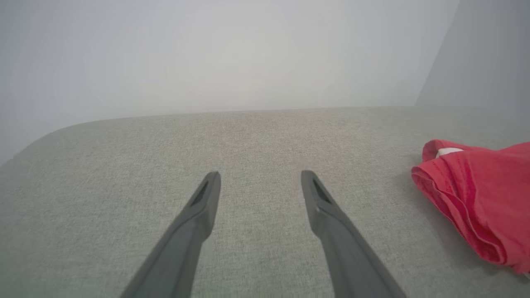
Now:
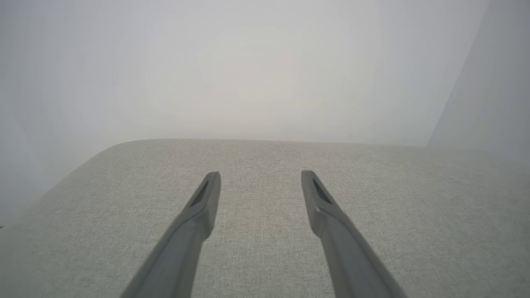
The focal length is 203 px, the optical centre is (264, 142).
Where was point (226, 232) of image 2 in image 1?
hidden
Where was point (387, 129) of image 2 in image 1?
[372, 89]
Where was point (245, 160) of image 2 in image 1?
[207, 138]
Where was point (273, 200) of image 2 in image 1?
[240, 188]
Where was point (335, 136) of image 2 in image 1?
[316, 101]
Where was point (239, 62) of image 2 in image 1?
[193, 14]
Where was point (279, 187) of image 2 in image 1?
[249, 169]
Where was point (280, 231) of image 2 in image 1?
[248, 231]
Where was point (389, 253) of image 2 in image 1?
[394, 246]
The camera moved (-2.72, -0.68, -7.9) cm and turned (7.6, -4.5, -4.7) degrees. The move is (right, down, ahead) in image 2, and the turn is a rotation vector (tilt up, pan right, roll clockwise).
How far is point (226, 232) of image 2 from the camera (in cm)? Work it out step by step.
Match in image 1: hidden, so can't triangulate
Estimated depth ≈ 24.7 cm
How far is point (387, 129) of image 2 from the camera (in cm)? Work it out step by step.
Match in image 1: (372, 89)
Lens distortion: small
With the camera's turn undone = (372, 89) rotated by (-7.6, 4.5, 4.7) degrees = (394, 125)
Disparity in x = 394 − 387 = 7 px, too small to triangulate
Estimated depth ≈ 69.0 cm
